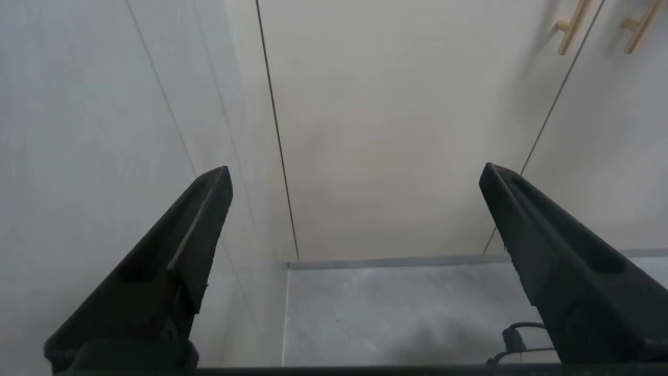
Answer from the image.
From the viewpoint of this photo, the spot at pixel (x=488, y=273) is eighty-one centimetres away.
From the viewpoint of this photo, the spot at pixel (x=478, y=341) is seventy-one centimetres away.
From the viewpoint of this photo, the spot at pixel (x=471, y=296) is seventy-seven centimetres away.
